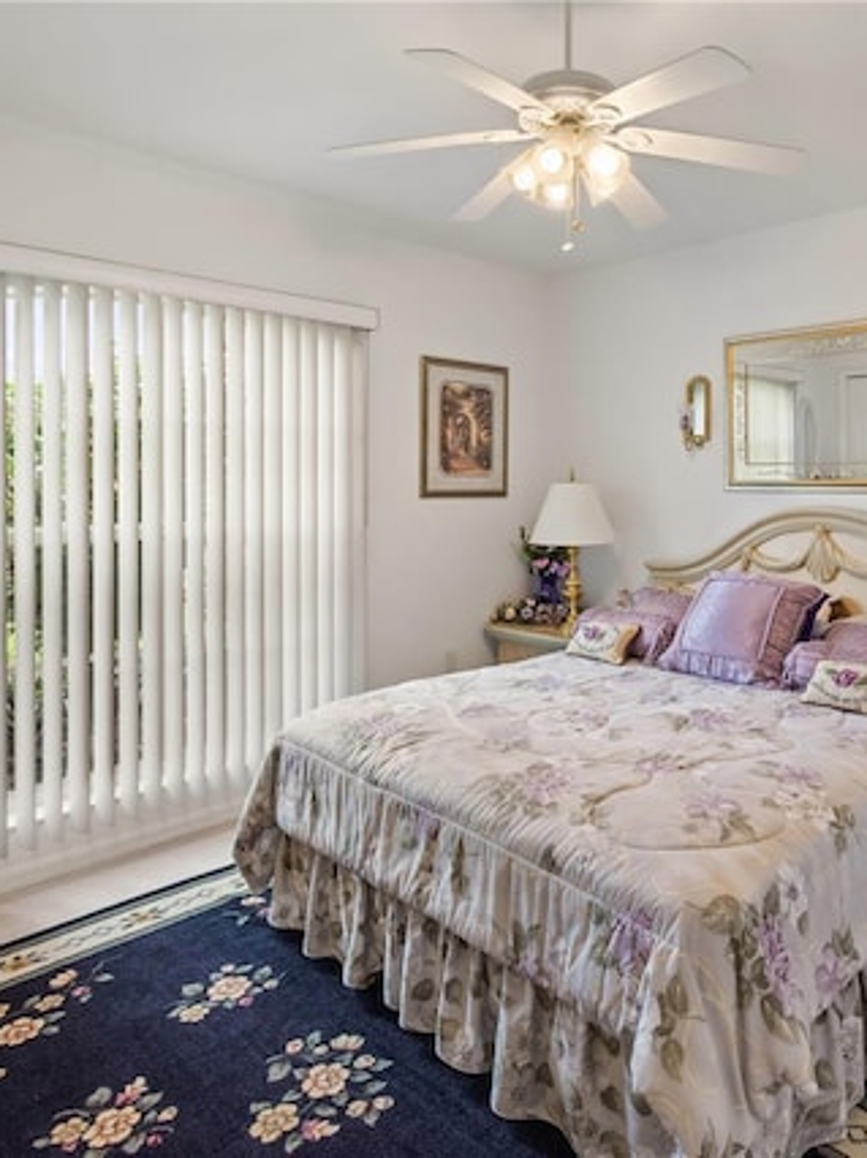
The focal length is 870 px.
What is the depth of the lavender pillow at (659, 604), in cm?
381.4
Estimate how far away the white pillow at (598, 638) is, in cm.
362.3
